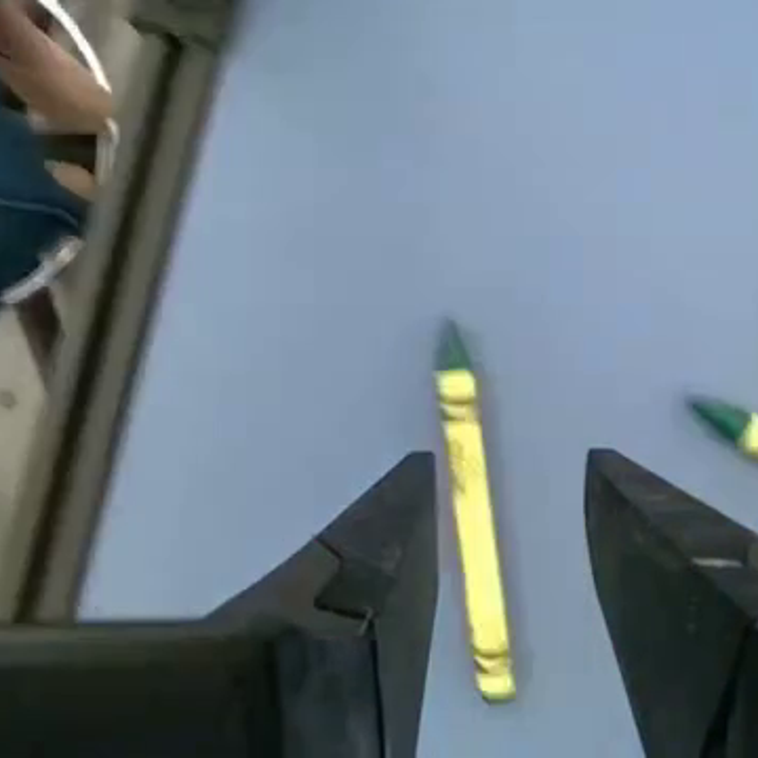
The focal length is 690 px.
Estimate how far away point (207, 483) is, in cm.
16.9
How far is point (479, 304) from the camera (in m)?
0.166
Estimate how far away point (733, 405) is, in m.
0.165
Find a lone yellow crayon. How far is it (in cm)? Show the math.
Location: (470, 535)
Opposite edges: (449, 325), (499, 703)
Span in the image = √((499 - 449)² + (703 - 325)²) = 381 px
Actual span ≈ 9.1 cm
Distance from the camera = focal length · actual span / span in the image = 690 · 9.1 / 381 = 16.5 cm
